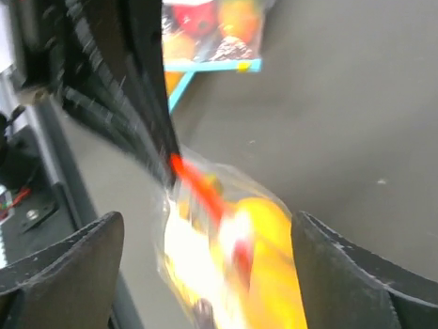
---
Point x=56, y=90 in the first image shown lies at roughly 20.3cm from the camera.
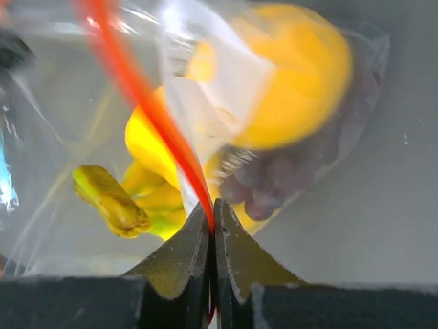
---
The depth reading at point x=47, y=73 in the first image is 20.2cm.
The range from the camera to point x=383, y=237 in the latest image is 29.2cm.
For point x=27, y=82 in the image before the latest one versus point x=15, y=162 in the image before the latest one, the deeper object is point x=15, y=162 in the image before the latest one.
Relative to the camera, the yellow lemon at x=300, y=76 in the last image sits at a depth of 21.1cm.
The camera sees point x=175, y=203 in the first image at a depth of 21.2cm.
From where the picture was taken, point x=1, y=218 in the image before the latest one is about 56.2cm away.
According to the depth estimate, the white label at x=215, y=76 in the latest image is 20.1cm from the camera.
